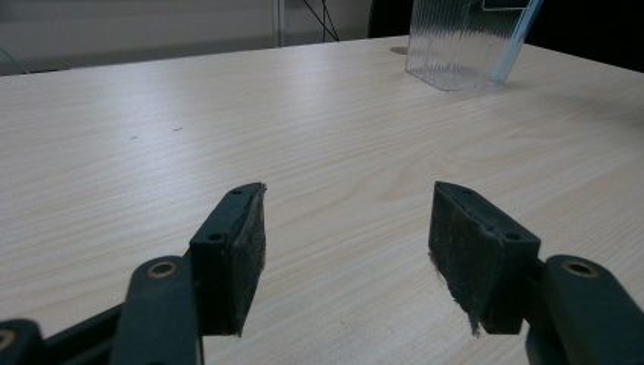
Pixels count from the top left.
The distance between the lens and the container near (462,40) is 33 centimeters.
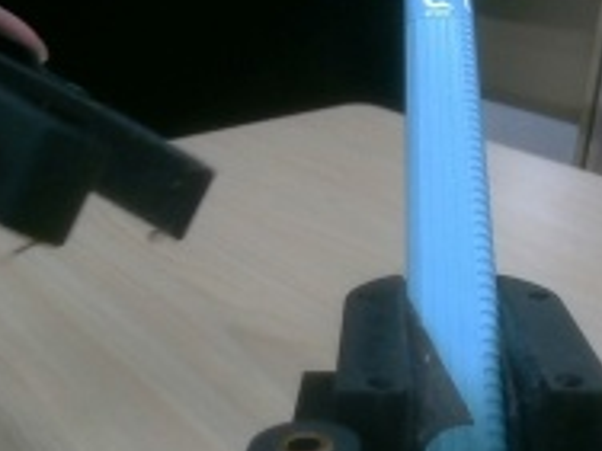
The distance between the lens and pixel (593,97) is 158 centimeters.
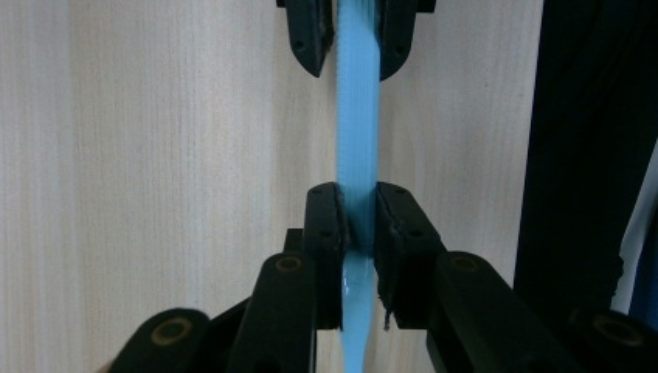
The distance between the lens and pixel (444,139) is 14 centimeters.
